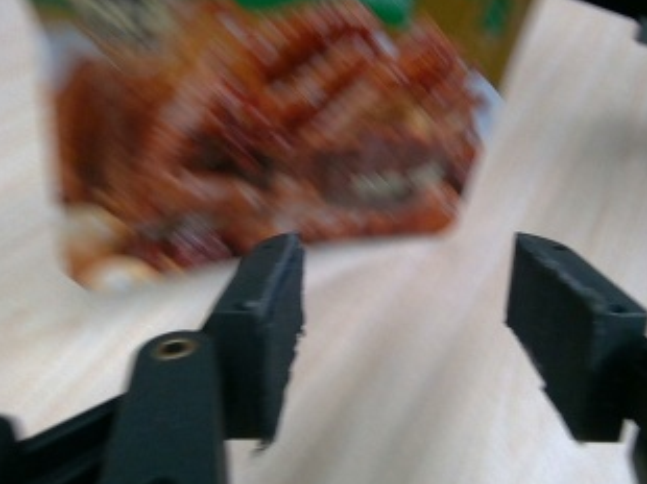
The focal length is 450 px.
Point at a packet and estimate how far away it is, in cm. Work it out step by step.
Position in the image: (270, 111)
Opposite edges: (57, 138), (481, 138)
Size in the image = 481 - 57 = 424 px
Actual size ≈ 16.0 cm
Distance = focal length * actual size / size in the image = 450 * 16.0 / 424 = 17.0 cm
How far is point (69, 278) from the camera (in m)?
0.193
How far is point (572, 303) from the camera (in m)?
0.077
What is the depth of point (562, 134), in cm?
28.6
